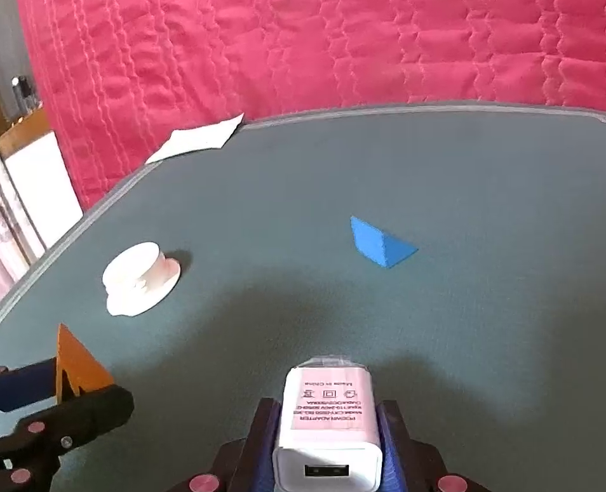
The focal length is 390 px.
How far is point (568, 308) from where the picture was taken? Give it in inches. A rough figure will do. 7 in or so.
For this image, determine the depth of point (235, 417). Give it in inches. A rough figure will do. About 7 in from the camera.
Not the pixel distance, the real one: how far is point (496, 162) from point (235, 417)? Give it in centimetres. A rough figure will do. Roughly 30 cm in a straight line.
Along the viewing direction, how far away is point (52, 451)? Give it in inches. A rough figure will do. 4 in from the camera.
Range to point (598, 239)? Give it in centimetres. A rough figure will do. 21 cm or so.
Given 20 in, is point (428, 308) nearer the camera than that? Yep.
